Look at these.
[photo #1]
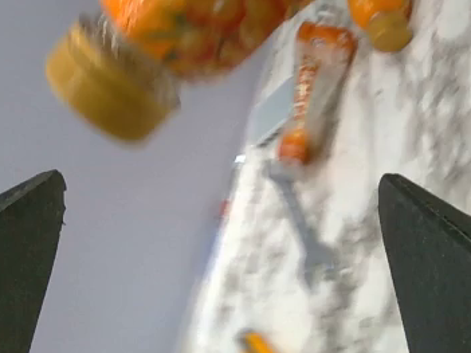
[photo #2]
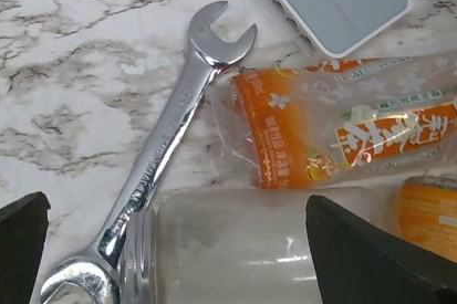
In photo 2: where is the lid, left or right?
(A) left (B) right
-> (A) left
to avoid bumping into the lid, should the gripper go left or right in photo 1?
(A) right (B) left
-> (A) right
